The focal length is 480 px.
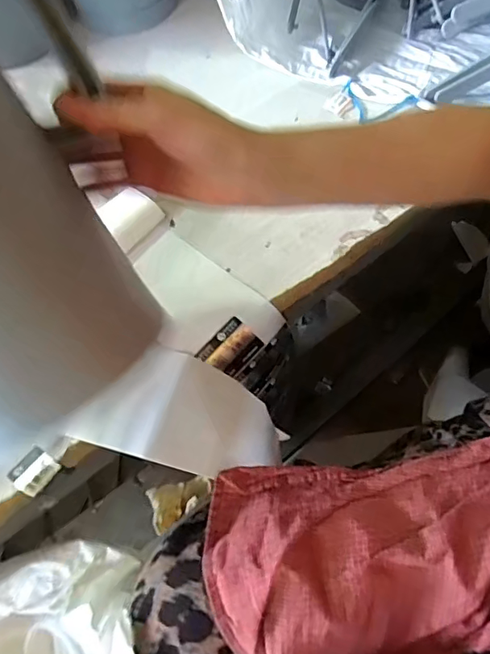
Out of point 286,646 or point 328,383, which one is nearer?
point 286,646

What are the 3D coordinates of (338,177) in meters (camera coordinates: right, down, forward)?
(0.073, -0.113, 0.342)

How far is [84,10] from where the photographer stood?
29.65 inches

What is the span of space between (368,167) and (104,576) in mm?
452

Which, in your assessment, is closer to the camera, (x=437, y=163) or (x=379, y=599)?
(x=437, y=163)

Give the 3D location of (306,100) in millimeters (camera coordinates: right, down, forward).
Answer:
(89, -304, 612)

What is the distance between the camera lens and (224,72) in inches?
26.62

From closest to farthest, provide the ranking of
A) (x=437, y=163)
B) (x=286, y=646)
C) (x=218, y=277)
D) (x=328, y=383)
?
1. (x=437, y=163)
2. (x=286, y=646)
3. (x=218, y=277)
4. (x=328, y=383)

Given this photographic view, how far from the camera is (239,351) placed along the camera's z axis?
50.9 cm

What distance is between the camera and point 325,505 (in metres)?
0.433

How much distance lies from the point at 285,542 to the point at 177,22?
0.733 meters

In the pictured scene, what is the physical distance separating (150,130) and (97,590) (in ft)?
1.385

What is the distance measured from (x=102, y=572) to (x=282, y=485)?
0.196 m

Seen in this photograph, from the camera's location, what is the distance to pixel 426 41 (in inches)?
24.09

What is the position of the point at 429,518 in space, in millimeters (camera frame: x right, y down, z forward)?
(173, 170, 426)

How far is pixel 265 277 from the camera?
1.690 ft

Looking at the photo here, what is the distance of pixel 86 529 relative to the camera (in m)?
0.964

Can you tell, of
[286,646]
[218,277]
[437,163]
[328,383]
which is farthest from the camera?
[328,383]

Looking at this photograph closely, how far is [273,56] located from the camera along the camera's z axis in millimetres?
652

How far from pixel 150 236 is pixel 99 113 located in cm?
24.8

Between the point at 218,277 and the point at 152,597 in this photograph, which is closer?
the point at 152,597

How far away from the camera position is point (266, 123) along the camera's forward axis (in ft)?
2.108

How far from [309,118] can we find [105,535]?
31.68 inches
